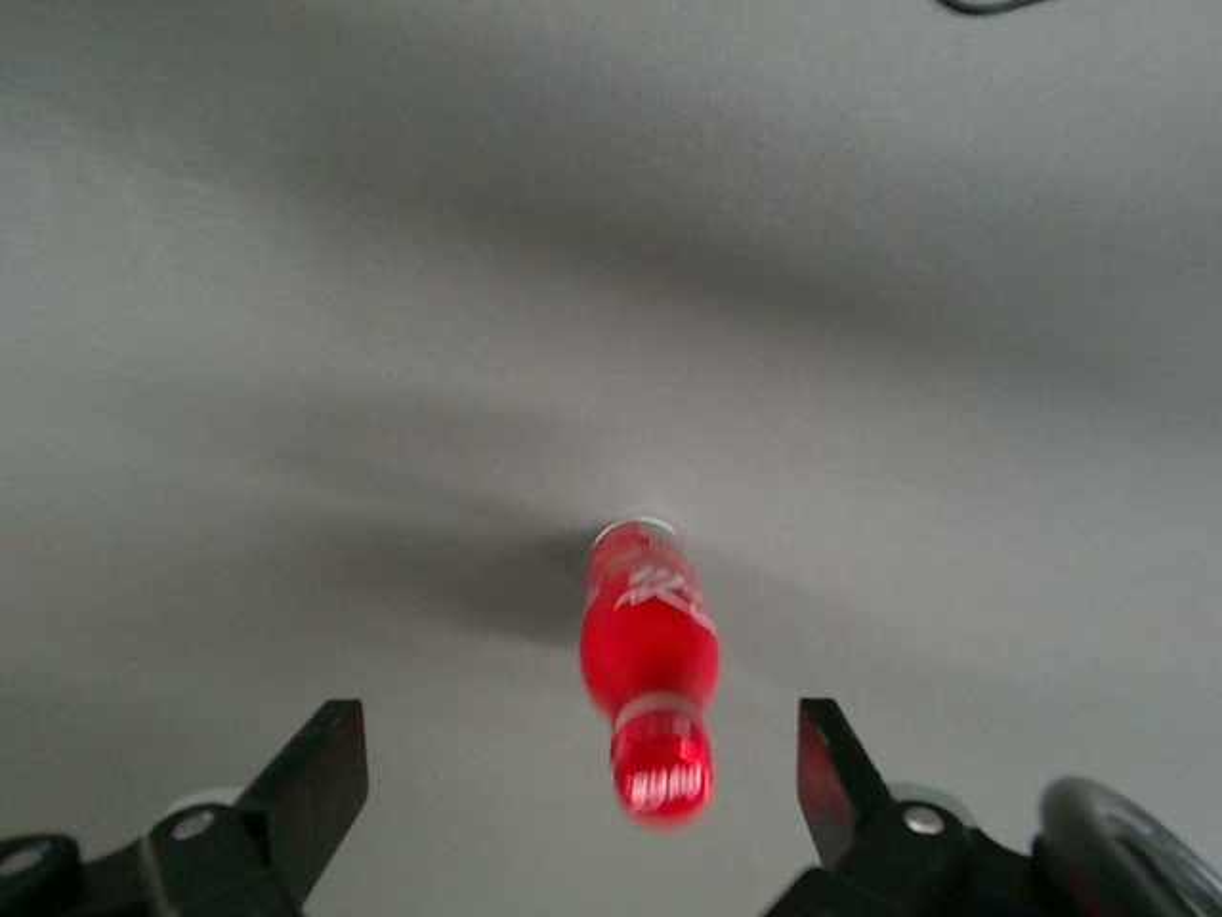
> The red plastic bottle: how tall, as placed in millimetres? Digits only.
179
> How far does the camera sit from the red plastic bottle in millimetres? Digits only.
231
